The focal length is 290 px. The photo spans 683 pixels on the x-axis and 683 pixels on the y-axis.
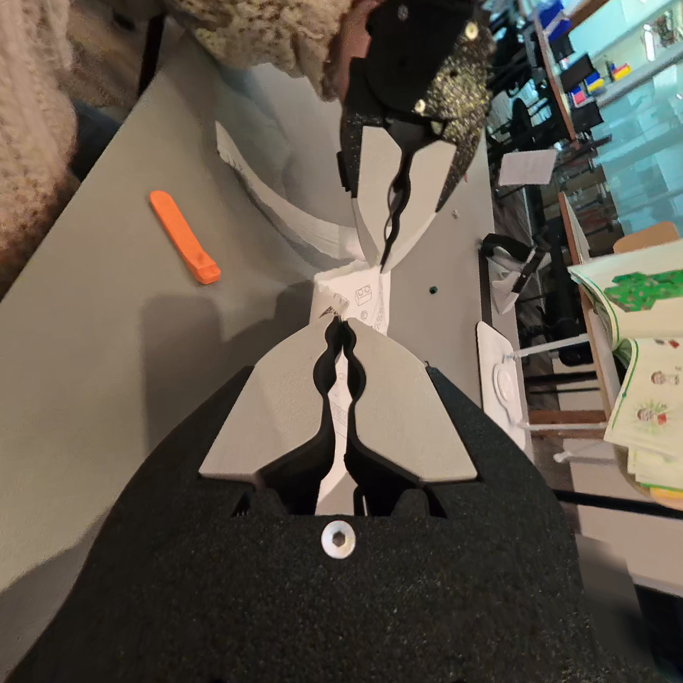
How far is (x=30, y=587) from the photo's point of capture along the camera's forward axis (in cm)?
13.5

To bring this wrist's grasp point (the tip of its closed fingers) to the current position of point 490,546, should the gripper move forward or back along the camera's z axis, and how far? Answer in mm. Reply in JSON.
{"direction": "back", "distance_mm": 94}

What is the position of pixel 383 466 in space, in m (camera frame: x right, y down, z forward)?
(0.010, 0.029, 0.066)

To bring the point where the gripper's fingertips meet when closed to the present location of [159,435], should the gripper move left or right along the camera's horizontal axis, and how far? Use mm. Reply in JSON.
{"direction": "left", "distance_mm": 115}

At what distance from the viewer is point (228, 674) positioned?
1.44 inches

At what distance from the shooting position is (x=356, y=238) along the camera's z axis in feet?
1.168

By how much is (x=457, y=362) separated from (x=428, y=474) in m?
0.424

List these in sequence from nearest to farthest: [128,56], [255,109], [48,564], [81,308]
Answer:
1. [48,564]
2. [81,308]
3. [255,109]
4. [128,56]

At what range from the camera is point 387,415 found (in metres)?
0.078

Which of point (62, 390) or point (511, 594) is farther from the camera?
point (62, 390)

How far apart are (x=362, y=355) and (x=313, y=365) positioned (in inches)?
0.69

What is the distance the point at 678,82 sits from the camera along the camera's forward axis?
11.749 ft

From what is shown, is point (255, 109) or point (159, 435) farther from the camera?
point (255, 109)

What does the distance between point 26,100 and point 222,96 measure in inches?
6.19

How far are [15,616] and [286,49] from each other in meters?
0.377

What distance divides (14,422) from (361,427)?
18.3cm

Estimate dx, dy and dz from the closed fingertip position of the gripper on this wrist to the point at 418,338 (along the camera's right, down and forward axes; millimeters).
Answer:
(108, 6, 256)

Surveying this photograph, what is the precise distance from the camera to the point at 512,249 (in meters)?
0.588

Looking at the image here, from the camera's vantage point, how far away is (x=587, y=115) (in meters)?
2.809

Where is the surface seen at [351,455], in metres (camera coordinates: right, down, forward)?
(0.003, 0.029, 0.073)

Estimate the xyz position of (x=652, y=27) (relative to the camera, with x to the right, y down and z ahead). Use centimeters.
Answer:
(429.5, -434.4, 396.1)

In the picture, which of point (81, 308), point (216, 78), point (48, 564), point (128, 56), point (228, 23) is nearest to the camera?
point (48, 564)

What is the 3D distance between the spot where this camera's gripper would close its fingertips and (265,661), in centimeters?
11.8

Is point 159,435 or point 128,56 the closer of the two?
point 159,435

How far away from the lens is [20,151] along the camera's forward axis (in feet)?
0.520

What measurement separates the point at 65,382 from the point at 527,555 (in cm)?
21.5

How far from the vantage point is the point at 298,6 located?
0.198m
